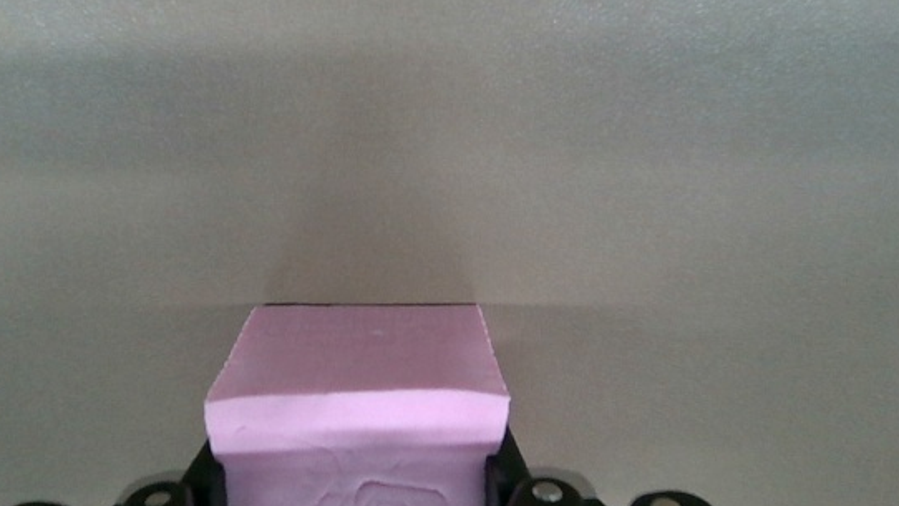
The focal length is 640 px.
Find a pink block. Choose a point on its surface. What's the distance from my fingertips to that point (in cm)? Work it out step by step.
Where the fingertips would meet: at (364, 432), depth: about 16.4 cm
Pink block: at (357, 418), depth: about 12.6 cm
Ahead = object depth - fingertip depth = 12.6 - 16.4 = -3.8 cm
Right of the fingertips: about 0.1 cm
Down from the fingertips: about -1.6 cm
Total distance = sqrt(ahead^2 + right^2 + down^2) = sqrt((-3.8)^2 + 0.1^2 + (-1.6)^2) = 4.1 cm
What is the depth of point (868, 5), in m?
0.160
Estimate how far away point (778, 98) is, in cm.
16.6
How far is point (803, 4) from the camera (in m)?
0.160
